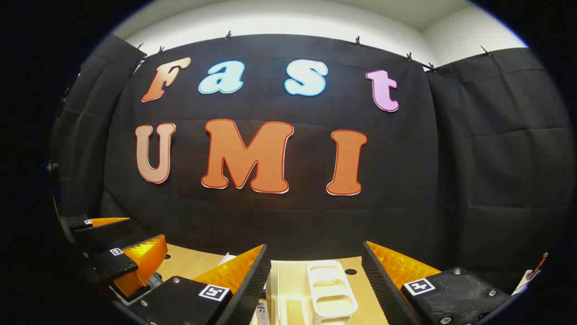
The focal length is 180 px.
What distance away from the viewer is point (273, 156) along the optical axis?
67.1cm

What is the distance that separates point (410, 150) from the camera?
696 mm

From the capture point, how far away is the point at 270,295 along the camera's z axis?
41.2 centimetres

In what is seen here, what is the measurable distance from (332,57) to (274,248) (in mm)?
1031

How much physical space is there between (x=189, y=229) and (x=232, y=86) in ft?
2.47

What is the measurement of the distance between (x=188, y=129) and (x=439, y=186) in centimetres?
126.7

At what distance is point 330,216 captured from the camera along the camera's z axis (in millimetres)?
684

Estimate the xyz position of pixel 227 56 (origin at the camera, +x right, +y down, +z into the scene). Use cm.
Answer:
(-31.2, -58.6, 69.1)

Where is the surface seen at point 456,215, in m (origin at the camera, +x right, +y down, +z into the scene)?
(0.896, 0.310, 0.591)

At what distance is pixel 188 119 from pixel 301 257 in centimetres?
84.5

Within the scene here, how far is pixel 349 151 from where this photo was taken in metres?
0.68

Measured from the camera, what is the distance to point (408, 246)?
0.68m

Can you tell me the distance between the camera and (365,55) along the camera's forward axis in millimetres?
711

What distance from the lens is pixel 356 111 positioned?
2.265 feet

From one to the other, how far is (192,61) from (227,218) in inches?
35.25

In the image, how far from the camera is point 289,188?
0.68 meters

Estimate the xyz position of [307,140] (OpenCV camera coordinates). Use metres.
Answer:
(0.073, -0.097, 0.679)

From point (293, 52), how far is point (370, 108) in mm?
476
